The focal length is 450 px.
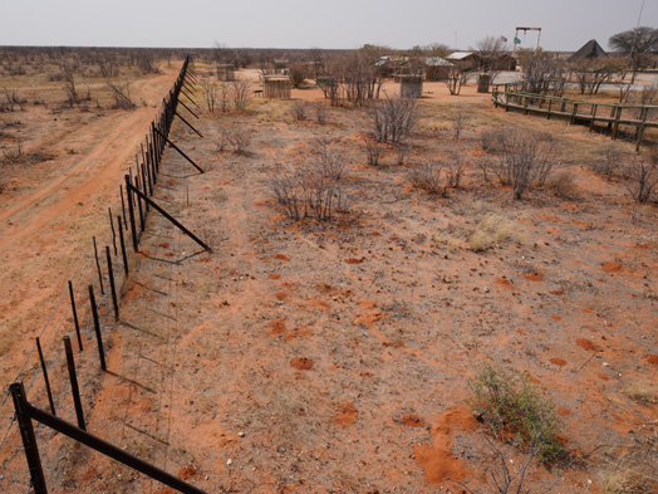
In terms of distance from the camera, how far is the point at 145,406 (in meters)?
4.77

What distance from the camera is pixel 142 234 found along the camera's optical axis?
900 centimetres

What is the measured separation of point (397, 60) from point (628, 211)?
36615 millimetres

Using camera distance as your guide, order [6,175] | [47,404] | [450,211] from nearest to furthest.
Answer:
[47,404]
[450,211]
[6,175]

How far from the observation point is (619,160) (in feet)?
49.1

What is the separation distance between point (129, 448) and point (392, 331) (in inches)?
139

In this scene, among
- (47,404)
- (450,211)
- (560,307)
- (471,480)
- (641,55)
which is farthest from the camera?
(641,55)

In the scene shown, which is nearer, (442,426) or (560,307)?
(442,426)

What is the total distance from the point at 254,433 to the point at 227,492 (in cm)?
69

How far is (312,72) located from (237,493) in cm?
4511

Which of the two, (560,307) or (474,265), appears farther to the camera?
(474,265)

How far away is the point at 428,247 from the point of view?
8.84m

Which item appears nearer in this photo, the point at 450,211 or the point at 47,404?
the point at 47,404

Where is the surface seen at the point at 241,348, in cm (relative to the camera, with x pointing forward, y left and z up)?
(577, 114, -132)

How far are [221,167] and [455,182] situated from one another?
23.1ft

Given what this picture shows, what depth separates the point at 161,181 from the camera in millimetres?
12313

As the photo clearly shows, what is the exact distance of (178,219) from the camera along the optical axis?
9864 millimetres

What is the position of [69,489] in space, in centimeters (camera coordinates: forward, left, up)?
(381, 225, -210)

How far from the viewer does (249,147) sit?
16.3 metres

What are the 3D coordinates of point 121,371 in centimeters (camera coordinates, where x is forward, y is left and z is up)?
(526, 247, -148)

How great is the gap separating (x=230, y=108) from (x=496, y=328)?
21.4 meters

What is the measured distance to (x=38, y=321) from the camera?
644 centimetres

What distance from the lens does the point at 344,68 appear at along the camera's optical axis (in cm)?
3208
